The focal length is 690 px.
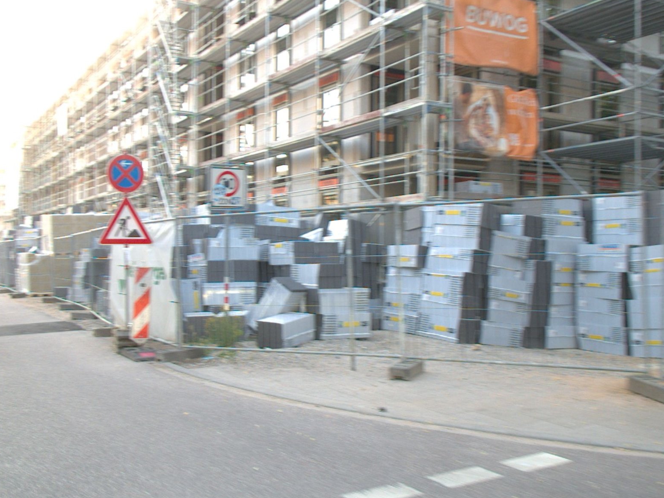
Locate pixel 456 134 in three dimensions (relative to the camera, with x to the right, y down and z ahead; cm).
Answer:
(277, -244, 1549)

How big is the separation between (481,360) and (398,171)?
24.9 feet

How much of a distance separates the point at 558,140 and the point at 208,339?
1201cm

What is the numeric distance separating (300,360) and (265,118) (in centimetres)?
1544

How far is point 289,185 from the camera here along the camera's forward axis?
21748mm

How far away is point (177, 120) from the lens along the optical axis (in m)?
26.2

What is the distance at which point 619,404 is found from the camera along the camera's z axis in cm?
736

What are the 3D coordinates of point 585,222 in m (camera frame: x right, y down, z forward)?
(5.23, -0.53, 14.42)

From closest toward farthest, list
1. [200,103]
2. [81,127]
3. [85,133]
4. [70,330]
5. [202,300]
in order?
1. [202,300]
2. [70,330]
3. [200,103]
4. [85,133]
5. [81,127]

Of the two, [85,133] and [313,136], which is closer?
[313,136]

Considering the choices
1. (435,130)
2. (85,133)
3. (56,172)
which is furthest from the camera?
(56,172)

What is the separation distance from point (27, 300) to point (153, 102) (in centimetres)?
1170

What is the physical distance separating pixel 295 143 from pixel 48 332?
1013 cm

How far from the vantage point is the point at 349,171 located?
19.6 meters

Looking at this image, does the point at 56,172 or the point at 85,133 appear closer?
the point at 85,133

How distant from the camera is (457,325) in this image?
12337 millimetres

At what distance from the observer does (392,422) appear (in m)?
6.75

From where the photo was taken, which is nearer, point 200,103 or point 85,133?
point 200,103

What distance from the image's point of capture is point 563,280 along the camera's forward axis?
44.6 ft

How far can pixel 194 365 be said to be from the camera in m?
9.84

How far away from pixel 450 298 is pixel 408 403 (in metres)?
5.16

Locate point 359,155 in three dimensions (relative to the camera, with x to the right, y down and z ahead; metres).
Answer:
(0.75, -2.49, 19.21)

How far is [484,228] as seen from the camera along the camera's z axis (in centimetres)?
1228
